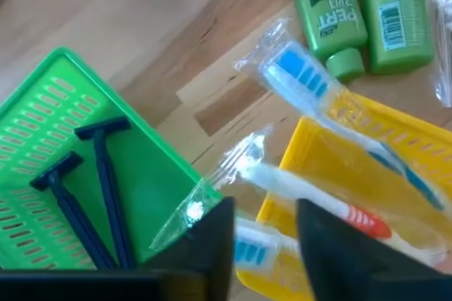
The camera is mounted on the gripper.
Figure out whether the yellow slotted plastic basket at [449, 142] lies left or right of the hand. -> Right, no doubt.
Looking through the gripper camera, what's the vertical distance between the gripper's aim line and the yellow slotted plastic basket at [449, 142]? -> 0.5 inches up in the tool frame.
How deep is the yellow slotted plastic basket at [449, 142] relative to the fingertips, in the gripper's pointing direction? -> Approximately 2.1 inches.
